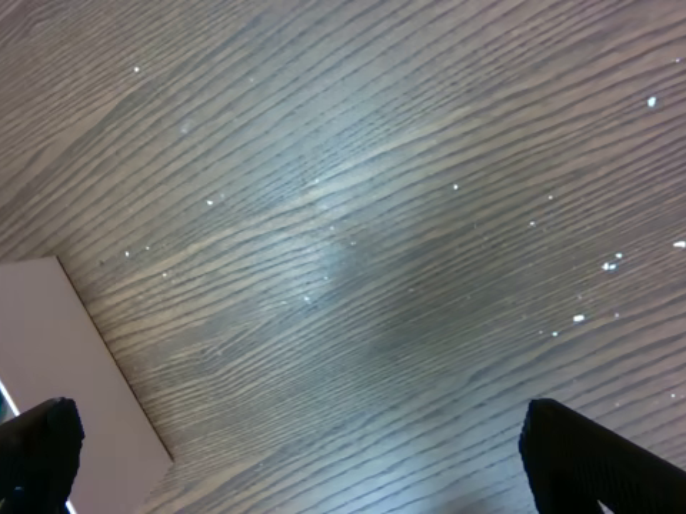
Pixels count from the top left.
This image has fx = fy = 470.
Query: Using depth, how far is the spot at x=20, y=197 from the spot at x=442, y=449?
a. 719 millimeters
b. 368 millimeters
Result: b.
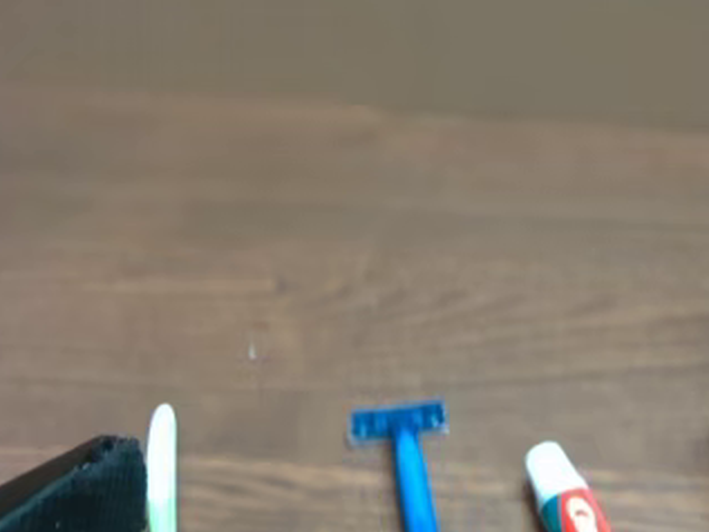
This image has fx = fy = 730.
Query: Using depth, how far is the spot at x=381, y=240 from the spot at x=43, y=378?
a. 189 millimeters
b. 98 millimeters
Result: a.
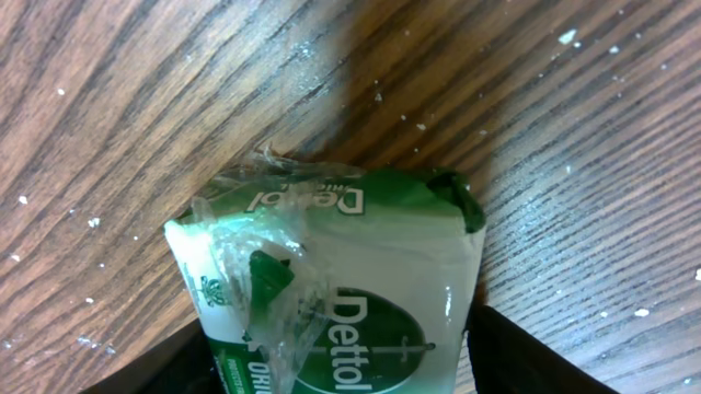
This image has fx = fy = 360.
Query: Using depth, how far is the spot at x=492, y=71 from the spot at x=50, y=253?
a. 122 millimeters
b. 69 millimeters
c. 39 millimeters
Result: a.
